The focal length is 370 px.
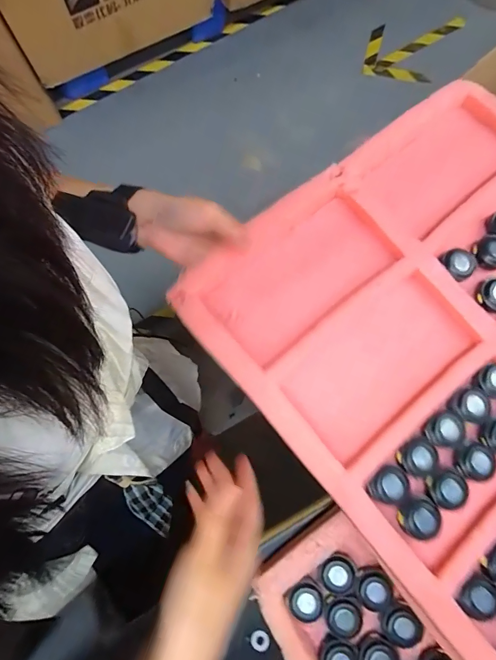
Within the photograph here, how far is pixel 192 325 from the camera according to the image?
0.952ft

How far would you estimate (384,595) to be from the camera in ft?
0.958

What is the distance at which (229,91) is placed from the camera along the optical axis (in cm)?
142.6

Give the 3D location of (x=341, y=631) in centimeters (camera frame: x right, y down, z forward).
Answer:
(7.2, 23.6, 28.6)

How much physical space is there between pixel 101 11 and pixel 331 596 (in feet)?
4.884

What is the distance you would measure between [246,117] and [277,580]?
1.548 meters

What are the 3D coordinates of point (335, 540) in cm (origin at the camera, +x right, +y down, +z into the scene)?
(7.1, 17.3, 30.2)

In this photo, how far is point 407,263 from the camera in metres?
0.326

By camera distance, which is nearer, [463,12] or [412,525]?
[412,525]

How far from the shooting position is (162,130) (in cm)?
149.9

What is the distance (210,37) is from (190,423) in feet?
5.091

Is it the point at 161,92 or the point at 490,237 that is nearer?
the point at 490,237

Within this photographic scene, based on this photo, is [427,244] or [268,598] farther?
[427,244]

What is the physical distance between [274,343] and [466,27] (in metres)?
1.819

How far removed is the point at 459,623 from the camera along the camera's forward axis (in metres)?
0.258

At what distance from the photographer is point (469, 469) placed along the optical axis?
0.289 meters

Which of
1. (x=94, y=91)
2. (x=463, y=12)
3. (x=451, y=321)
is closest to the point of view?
(x=451, y=321)

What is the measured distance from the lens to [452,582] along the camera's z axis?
0.869 feet

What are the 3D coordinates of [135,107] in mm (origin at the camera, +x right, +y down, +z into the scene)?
(-464, -906, 1474)

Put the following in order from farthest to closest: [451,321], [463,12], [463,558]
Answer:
1. [463,12]
2. [451,321]
3. [463,558]

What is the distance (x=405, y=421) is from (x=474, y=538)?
0.093 metres

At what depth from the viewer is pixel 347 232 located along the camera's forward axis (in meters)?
0.328

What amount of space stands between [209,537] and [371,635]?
0.616 feet
